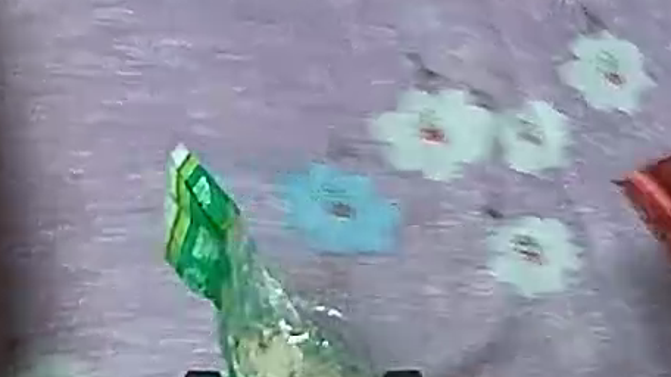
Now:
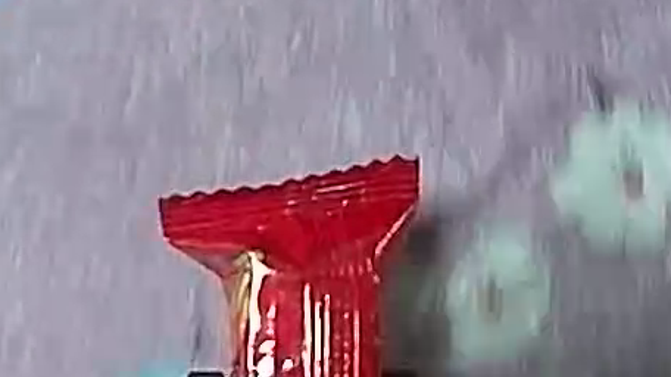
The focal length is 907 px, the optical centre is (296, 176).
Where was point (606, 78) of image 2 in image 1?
[595, 13]
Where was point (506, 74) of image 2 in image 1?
[531, 4]
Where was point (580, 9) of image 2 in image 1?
out of view
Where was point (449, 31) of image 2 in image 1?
out of view
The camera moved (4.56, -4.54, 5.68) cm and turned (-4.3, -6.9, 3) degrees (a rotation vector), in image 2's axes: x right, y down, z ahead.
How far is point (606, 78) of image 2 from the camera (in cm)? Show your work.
Same point in image 1: (595, 13)
Lens distortion: too large to triangulate
Depth by eye ≈ 14.7 cm
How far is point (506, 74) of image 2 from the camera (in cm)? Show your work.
Same point in image 1: (531, 4)
Lens distortion: too large to triangulate
Depth by eye ≈ 14.7 cm
